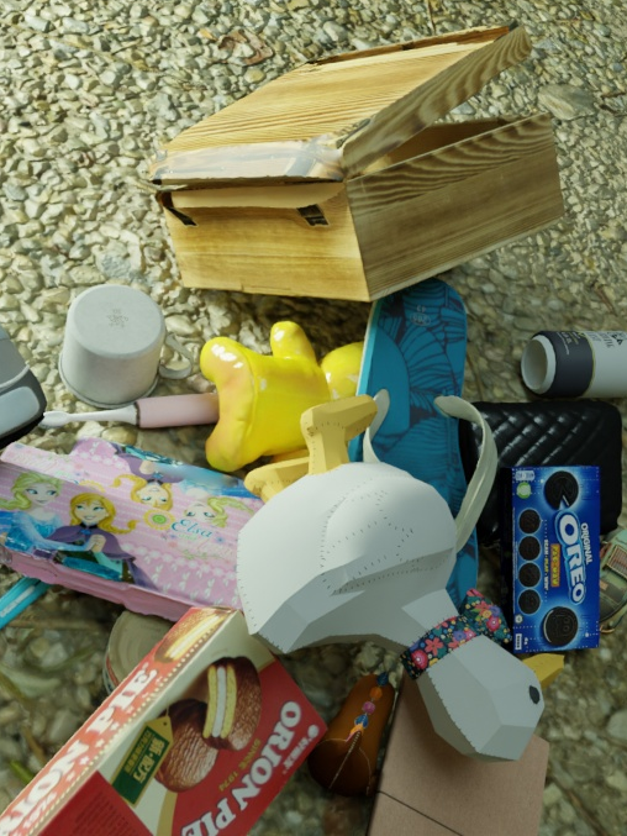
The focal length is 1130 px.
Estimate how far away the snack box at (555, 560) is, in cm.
92.1
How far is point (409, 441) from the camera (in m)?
0.859
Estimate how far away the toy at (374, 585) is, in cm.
77.5
